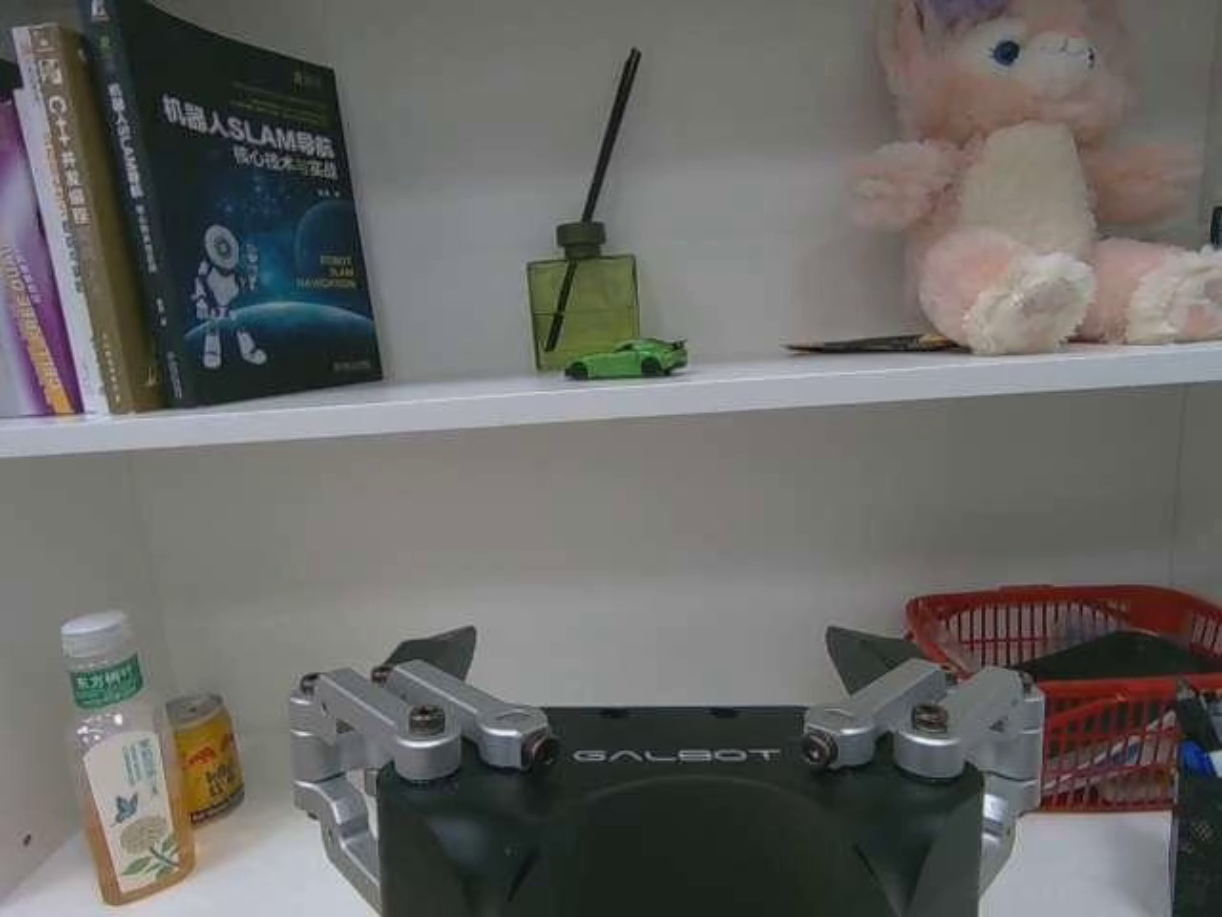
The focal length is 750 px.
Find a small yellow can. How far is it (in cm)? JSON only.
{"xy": [207, 757], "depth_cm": 60.5}
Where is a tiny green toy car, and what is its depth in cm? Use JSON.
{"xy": [627, 360], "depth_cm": 47.6}
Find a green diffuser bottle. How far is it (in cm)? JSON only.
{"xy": [583, 304], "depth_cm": 61.7}
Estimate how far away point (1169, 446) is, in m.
0.66
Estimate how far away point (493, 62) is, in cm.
61.6
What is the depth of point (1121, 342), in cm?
48.0
